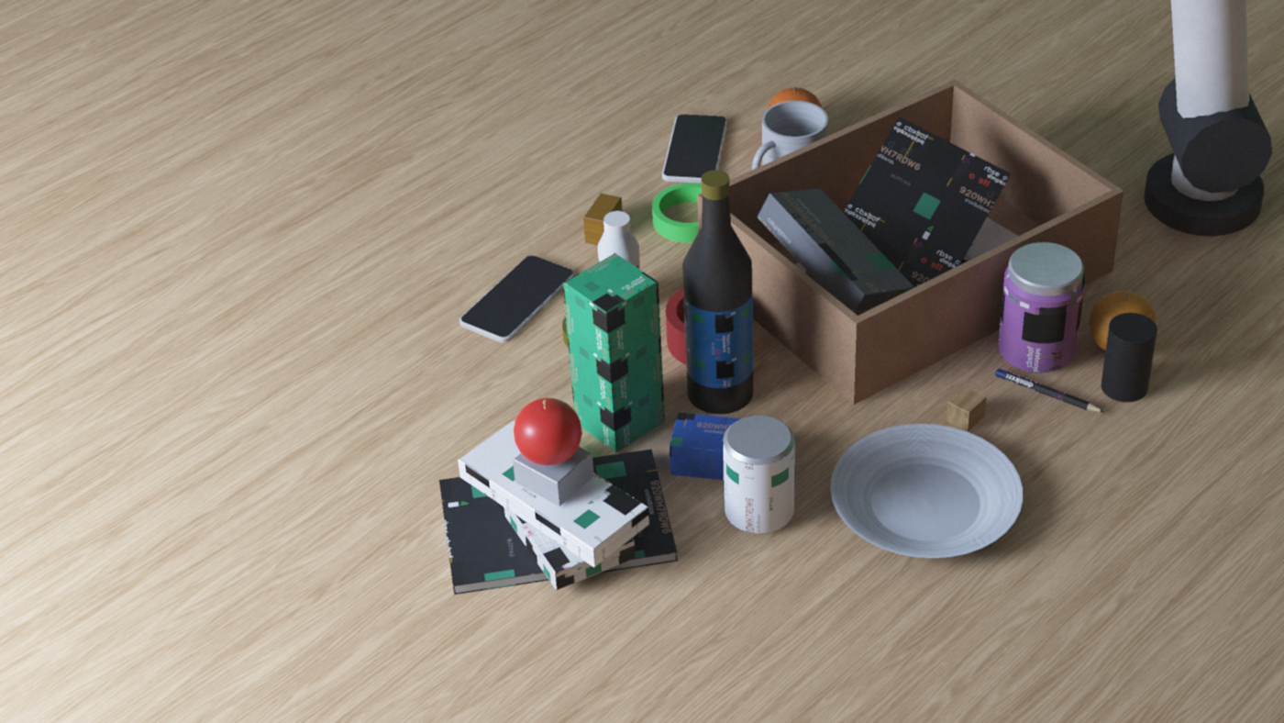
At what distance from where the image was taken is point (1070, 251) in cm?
234.0

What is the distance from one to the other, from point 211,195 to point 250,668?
2.713 feet

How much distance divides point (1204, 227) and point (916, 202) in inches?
14.64

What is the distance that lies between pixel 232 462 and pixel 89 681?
0.328m

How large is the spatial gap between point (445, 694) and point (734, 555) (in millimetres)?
342

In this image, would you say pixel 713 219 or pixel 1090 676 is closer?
pixel 1090 676

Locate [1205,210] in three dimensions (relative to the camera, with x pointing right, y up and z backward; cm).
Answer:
(68.9, 18.4, -254.0)

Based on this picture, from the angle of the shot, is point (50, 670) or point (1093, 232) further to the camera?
point (1093, 232)

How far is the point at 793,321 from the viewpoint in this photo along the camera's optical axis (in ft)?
7.850

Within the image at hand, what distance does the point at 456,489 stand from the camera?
225.8 cm

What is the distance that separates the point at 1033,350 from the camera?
2354 mm

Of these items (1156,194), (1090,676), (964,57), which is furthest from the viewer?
(964,57)

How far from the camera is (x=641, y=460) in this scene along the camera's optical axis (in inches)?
89.78

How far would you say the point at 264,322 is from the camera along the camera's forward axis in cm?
251.0

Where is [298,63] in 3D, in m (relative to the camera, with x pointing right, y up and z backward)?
(-0.487, 0.422, -2.943)

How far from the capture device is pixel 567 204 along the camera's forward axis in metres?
2.664

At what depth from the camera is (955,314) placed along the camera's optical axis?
237.3 cm
